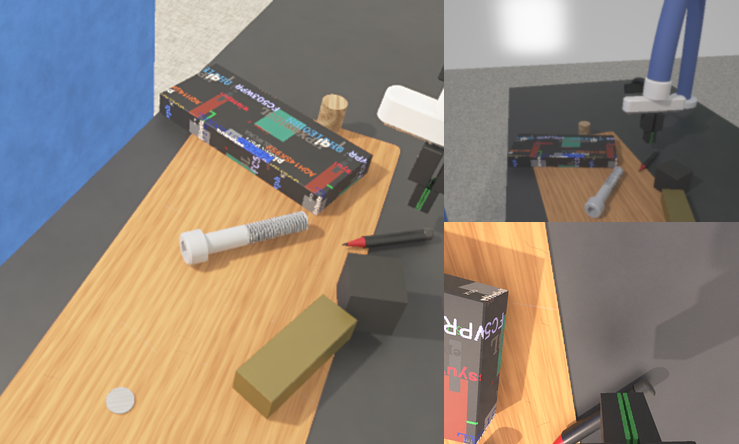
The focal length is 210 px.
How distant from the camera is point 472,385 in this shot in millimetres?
116

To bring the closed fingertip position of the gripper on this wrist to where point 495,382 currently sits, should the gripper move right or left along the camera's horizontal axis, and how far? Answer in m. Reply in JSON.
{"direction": "left", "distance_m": 0.080}

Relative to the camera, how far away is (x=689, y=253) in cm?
11.3

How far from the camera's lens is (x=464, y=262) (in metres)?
0.118

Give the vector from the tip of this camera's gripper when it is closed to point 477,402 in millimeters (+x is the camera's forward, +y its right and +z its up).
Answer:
(11, -81, 0)

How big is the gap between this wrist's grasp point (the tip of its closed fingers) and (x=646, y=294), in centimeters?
6.6

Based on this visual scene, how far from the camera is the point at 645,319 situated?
0.419 feet

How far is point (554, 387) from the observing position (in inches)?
5.83

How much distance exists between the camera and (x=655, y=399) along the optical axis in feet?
0.492

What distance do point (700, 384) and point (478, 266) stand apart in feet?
0.519

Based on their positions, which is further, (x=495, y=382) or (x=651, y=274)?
(x=495, y=382)

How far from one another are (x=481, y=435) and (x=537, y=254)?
0.122m

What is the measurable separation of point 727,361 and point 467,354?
0.155 m

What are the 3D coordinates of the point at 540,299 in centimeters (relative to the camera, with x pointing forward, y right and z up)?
(12.4, -3.0, 2.0)

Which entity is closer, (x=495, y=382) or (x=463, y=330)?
(x=463, y=330)

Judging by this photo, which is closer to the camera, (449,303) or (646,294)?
(449,303)

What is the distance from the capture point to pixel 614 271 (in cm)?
11.8

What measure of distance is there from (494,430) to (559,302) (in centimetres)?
11.8

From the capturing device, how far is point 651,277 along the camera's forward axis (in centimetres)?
11.8

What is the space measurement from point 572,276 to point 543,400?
91 millimetres

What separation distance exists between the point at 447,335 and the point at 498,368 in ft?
0.142

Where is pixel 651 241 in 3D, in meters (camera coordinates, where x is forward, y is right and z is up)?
(0.111, 0.032, 0.048)

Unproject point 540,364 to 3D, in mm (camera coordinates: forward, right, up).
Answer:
(141, -34, -21)

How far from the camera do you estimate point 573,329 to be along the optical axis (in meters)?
0.132
